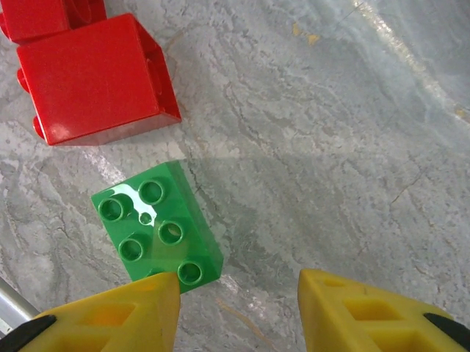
If the image were rotated by four quarter turns, would the green brick at [158, 231] sit on the right or left? Format: JSON
Answer: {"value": "left"}
Mirror this picture across its vertical midline: is the green brick at [158, 231] now right or left of centre? Format: JSON
Answer: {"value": "right"}
